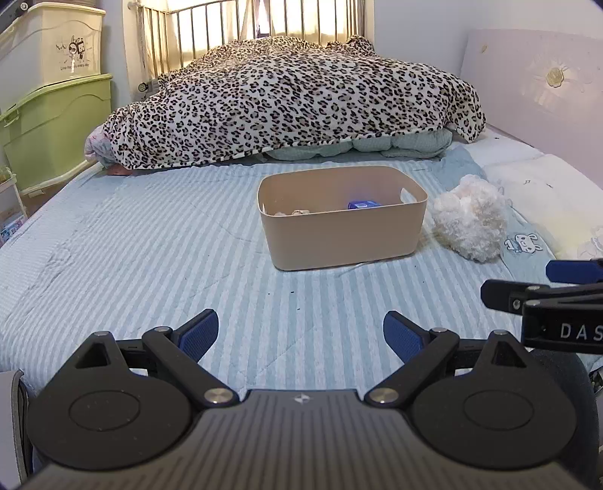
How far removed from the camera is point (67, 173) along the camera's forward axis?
0.92 meters

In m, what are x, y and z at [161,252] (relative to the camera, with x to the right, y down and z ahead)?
(-0.292, 0.015, 0.535)

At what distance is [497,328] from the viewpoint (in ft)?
1.14

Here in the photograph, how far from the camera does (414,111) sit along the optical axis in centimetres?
81.1

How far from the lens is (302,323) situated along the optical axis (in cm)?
39.5

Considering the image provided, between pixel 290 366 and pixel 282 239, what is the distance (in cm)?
19.9

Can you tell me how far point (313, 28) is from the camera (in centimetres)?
165.1

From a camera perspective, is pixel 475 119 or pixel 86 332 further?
pixel 475 119

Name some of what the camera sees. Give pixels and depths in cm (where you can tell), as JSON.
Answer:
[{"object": "striped bedsheet", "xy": [150, 241], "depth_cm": 56.6}, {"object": "white fluffy plush toy", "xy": [468, 221], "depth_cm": 46.3}, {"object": "beige plastic bin", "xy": [345, 233], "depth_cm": 44.8}, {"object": "blue packet", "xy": [363, 205]}]

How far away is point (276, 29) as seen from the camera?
165.2cm

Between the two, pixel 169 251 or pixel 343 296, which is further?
pixel 169 251

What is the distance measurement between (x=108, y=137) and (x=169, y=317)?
897mm

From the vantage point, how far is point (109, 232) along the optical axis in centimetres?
60.3

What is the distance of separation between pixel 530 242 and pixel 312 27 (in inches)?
80.72

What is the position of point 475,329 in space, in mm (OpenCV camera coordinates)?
(263, 129, 357)

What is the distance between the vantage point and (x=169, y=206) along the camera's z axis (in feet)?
2.29

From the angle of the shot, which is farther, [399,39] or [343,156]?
[399,39]

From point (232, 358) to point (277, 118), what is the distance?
0.74 m
